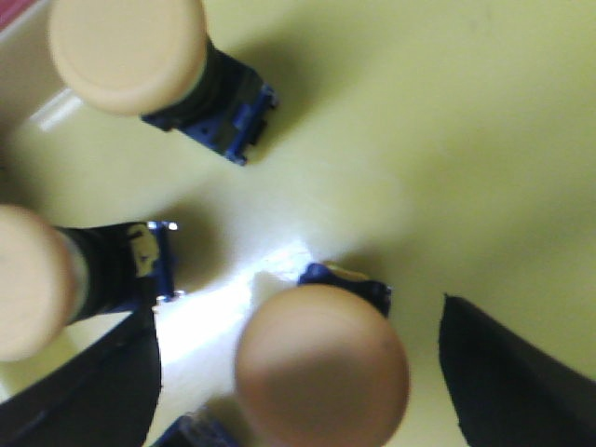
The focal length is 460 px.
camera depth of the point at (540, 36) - 16.3 centimetres.
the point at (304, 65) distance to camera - 17.6 centimetres.
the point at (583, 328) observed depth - 15.7 centimetres.
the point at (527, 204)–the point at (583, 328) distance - 4.6 centimetres.
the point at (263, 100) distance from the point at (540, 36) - 10.1 centimetres.
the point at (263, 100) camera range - 15.5 centimetres.
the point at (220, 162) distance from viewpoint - 18.0 centimetres.
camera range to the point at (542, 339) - 15.9 centimetres.
